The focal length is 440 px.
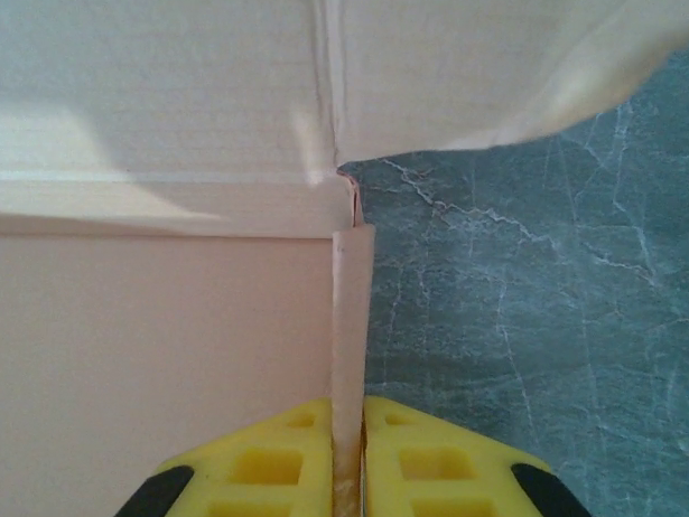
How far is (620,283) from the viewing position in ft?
0.352

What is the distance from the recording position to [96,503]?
12.1cm

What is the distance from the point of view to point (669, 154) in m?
0.106

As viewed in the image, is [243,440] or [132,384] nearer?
[243,440]

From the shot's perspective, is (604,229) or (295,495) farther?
(604,229)

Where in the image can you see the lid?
(211,77)

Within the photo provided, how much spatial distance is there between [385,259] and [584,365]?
2.20 inches

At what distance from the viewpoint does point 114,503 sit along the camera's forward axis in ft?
0.394

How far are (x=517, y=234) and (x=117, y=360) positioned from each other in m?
0.113

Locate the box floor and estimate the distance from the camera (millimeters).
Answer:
(155, 357), 120 millimeters

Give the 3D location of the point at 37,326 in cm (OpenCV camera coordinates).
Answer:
(-8.7, 1.9, 12.5)

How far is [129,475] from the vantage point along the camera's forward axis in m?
0.119

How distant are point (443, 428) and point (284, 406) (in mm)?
52

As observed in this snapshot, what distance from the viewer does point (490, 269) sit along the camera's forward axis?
0.111m

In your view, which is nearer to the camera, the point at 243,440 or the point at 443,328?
the point at 243,440

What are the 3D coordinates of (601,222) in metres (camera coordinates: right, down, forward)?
(0.064, -0.009, 0.108)

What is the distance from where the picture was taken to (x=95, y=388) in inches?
4.80

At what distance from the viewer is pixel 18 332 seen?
0.125 meters

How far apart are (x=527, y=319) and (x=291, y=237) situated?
63 millimetres
